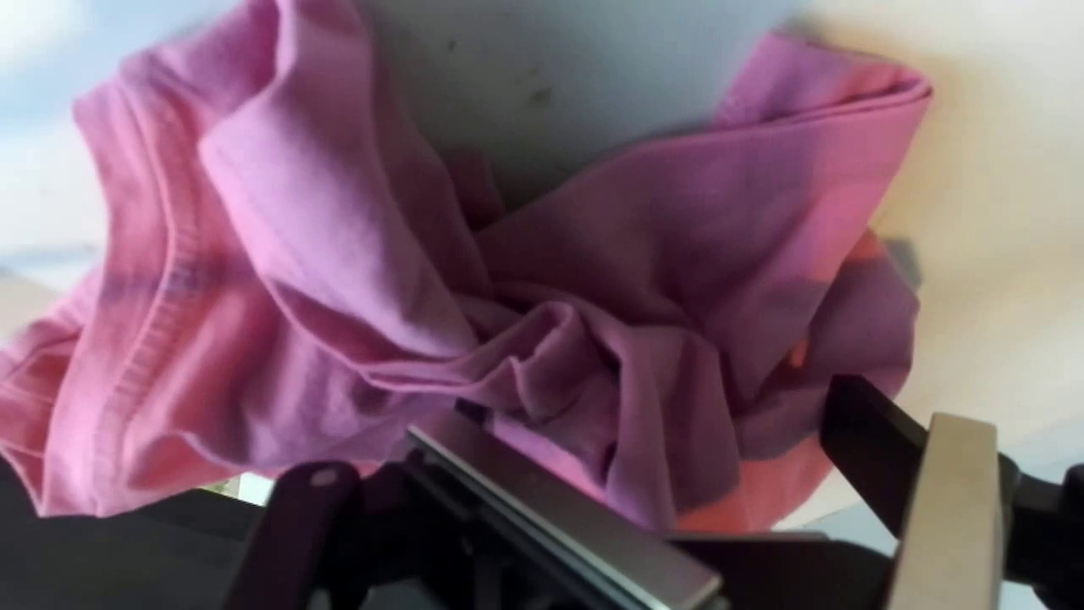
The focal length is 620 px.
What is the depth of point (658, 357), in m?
0.136
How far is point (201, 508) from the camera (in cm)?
85.8
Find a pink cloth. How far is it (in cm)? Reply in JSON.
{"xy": [525, 338], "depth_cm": 12.6}
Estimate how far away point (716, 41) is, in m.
0.118
